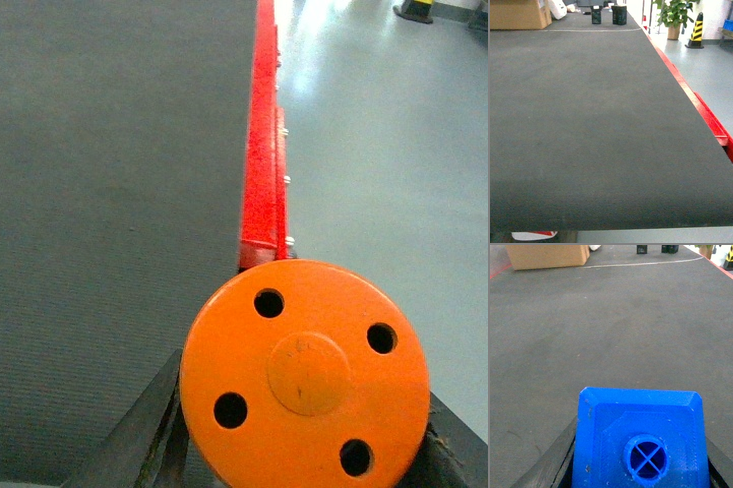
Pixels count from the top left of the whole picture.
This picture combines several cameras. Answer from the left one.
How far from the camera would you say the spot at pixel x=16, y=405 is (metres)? roughly 0.216 metres
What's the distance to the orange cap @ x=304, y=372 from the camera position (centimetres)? roughly 6.9 centimetres
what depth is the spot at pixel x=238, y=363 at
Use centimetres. roughly 7.1 centimetres
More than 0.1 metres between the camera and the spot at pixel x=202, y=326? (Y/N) N
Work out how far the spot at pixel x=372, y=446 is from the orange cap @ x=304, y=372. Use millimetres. roughly 17 millimetres
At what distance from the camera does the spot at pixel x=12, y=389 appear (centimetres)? roughly 22.0 centimetres
